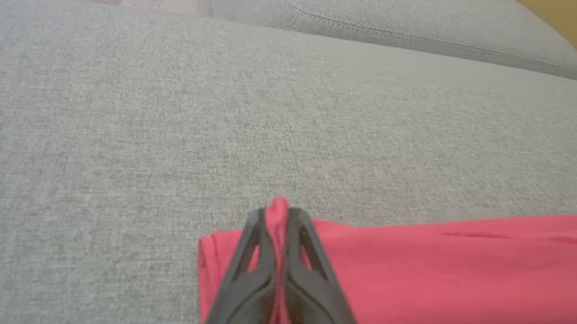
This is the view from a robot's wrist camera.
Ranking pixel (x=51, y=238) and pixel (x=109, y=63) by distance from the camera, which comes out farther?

pixel (x=109, y=63)

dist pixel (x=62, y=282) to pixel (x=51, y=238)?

1.7 cm

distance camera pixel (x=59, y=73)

19.3 cm

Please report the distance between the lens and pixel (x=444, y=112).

25.0 cm

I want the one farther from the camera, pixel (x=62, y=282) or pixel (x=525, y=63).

pixel (x=525, y=63)

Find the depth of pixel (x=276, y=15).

51.9 cm

